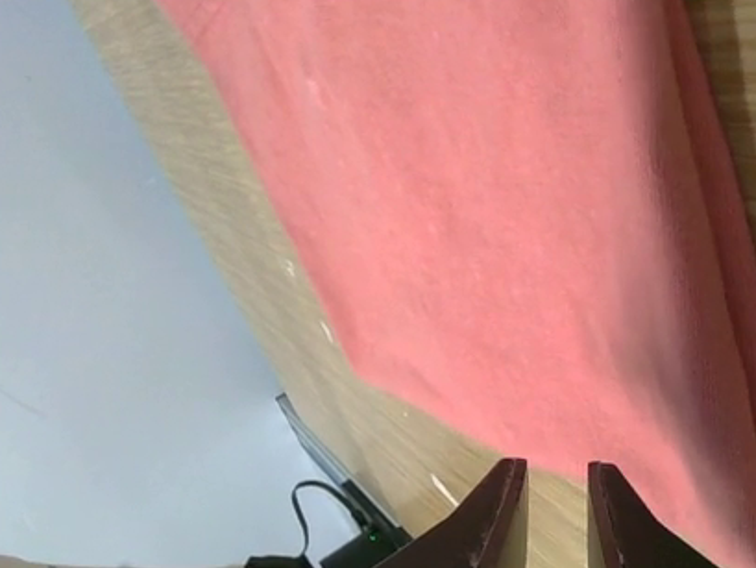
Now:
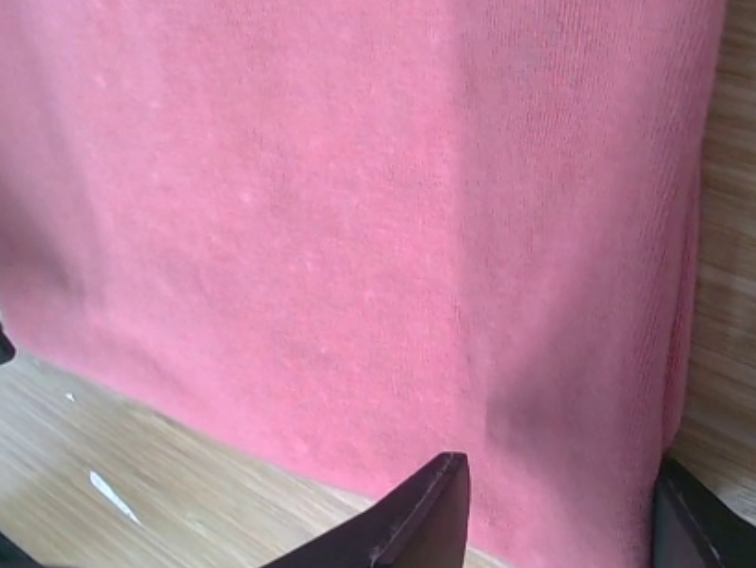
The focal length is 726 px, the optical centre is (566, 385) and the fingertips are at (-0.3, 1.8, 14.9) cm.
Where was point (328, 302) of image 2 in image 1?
[495, 304]
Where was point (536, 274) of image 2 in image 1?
[602, 246]
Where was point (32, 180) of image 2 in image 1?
[338, 248]
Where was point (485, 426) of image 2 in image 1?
[620, 400]
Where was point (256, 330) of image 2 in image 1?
[460, 337]
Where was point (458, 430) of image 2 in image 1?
[604, 405]
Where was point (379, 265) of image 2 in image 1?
[515, 264]
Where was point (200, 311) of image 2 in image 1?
[429, 329]
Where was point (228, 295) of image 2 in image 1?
[440, 312]
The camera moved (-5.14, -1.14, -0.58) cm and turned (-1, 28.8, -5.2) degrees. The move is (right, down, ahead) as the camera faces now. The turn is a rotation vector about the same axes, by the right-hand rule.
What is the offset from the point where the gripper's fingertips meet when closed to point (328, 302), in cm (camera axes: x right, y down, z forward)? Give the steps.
Same point in image 1: (495, 304)
Lens distortion: small
Without the rotation = (495, 304) rotated by (1, -28.8, 5.2) degrees = (80, 247)
Disparity in x = 80 − 328 = -248 px
Pixels from centre = 80 − 566 = -486 px
Depth = (focal length × move right − pixels from centre × move ahead) / disparity = (726 × (-5.14) − (-486) × (-0.58)) / (-248) = (-3731.64 − 281.88) / (-248) = -4013.52 / (-248) = 16.2 cm
Right of the camera = (x − centre x) × depth / focal length = (328 − 566) × 16.2 / 726 = -5.3 cm
Down from the camera = (y − centre y) × depth / focal length = (302 − 385) × 16.2 / 726 = -1.9 cm
From the fingertips = (right, down, depth) − fingertips = (-5.3, -1.9, 16.2) − (-0.3, 1.8, 14.9) = (-5.0, -3.7, 1.3) cm
Between the fingers? no
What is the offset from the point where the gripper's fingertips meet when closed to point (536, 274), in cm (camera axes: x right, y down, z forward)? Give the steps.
Same point in image 1: (602, 246)
Lens distortion: small
Without the rotation = (602, 246) rotated by (1, -28.8, 5.2) degrees = (228, 203)
Disparity in x = 228 − 536 = -308 px
Pixels from centre = 228 − 566 = -338 px
Depth = (focal length × move right − pixels from centre × move ahead) / disparity = (726 × (-5.14) − (-338) × (-0.58)) / (-308) = (-3731.64 − 196.04) / (-308) = -3927.68 / (-308) = 12.8 cm
Right of the camera = (x − centre x) × depth / focal length = (536 − 566) × 12.8 / 726 = -0.5 cm
Down from the camera = (y − centre y) × depth / focal length = (274 − 385) × 12.8 / 726 = -2.0 cm
From the fingertips = (right, down, depth) − fingertips = (-0.5, -2.0, 12.8) − (-0.3, 1.8, 14.9) = (-0.2, -3.8, -2.1) cm
Between the fingers? no
